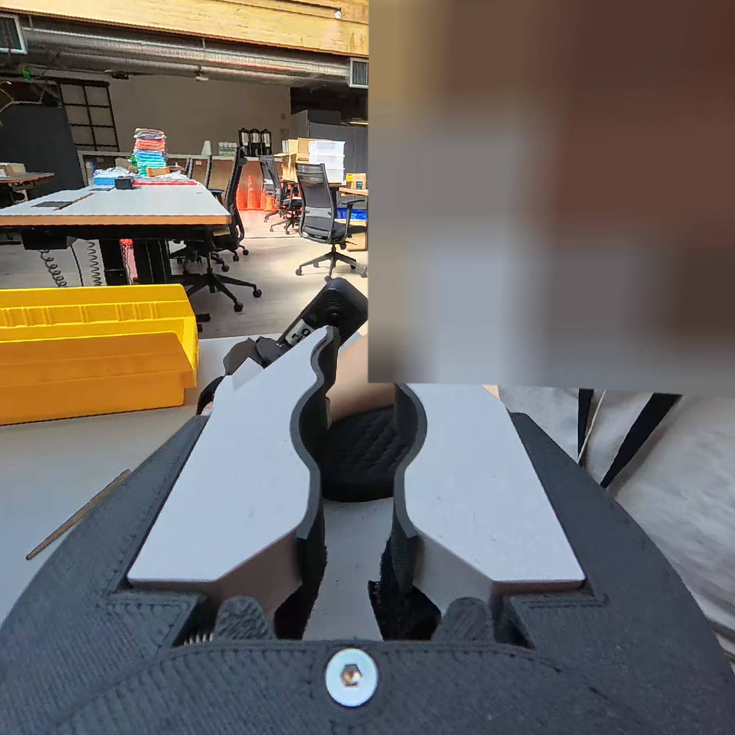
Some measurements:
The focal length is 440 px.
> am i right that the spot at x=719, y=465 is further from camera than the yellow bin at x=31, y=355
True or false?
False.
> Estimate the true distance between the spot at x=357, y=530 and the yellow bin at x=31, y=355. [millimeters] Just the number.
378
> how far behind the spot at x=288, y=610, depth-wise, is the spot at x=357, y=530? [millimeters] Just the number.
69
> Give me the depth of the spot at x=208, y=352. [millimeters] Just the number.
694
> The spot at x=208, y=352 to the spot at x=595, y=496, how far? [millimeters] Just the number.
683
